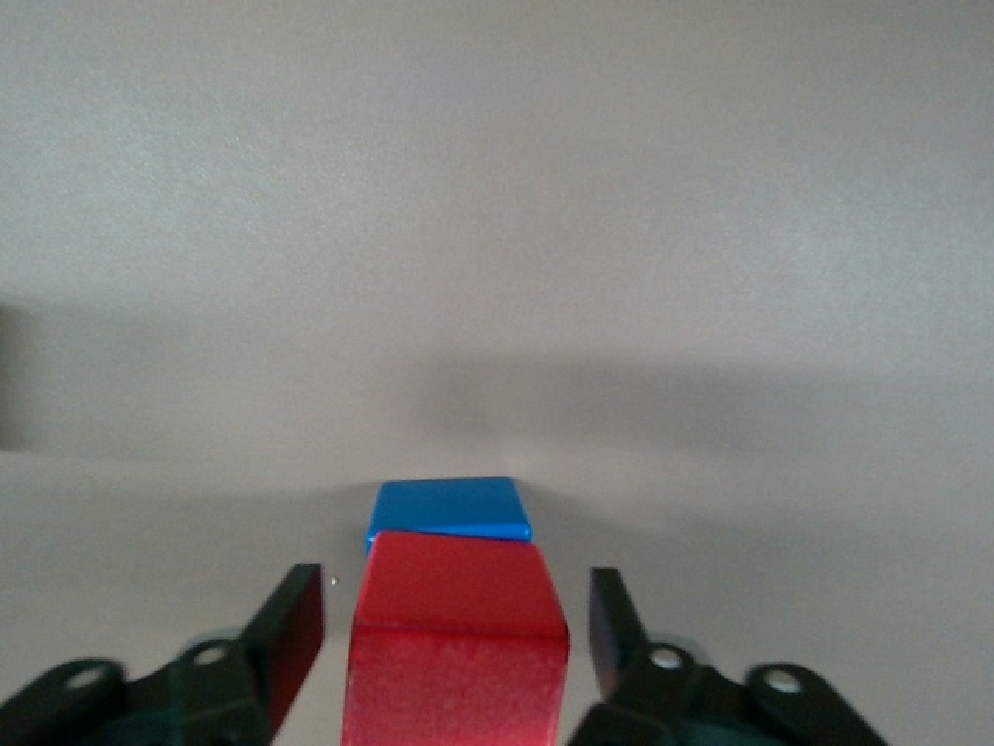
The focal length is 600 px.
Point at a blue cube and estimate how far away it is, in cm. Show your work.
Position in the image: (482, 505)
Edge pixels: (371, 517), (523, 507)
Apparent size = sqrt((523 - 371)^2 + (517 - 507)^2) = 152 px
Real size ≈ 4.9 cm
Distance from the camera = focal length * real size / apparent size = 600 * 4.9 / 152 = 19.3 cm
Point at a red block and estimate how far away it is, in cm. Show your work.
Position in the image: (460, 636)
Edge pixels: (352, 637), (567, 654)
Apparent size = sqrt((567 - 352)^2 + (654 - 637)^2) = 216 px
Real size ≈ 4.8 cm
Distance from the camera = focal length * real size / apparent size = 600 * 4.8 / 216 = 13.3 cm
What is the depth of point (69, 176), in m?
0.201
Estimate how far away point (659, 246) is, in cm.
21.9
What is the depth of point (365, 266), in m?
0.212
